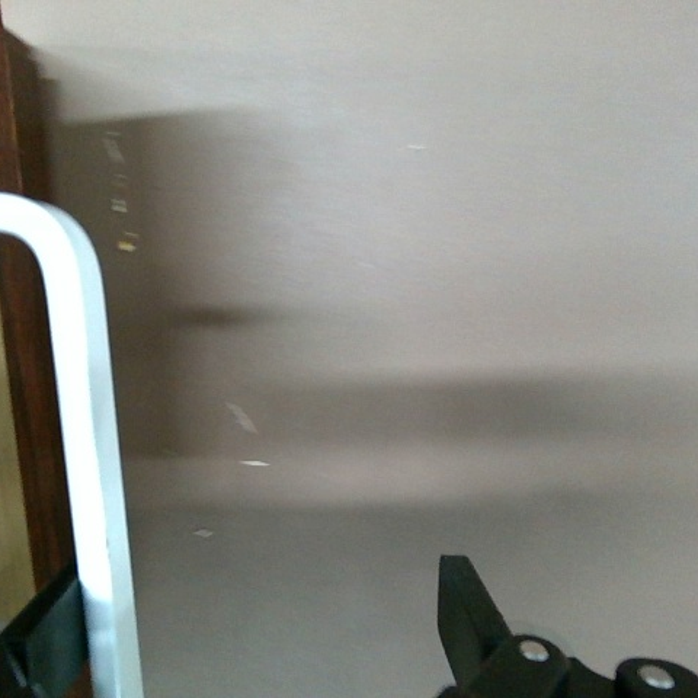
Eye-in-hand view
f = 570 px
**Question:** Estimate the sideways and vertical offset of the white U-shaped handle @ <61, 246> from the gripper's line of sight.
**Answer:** 4.3 cm left and 8.9 cm up

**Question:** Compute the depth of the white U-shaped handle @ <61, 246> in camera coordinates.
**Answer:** Approximately 12.0 cm

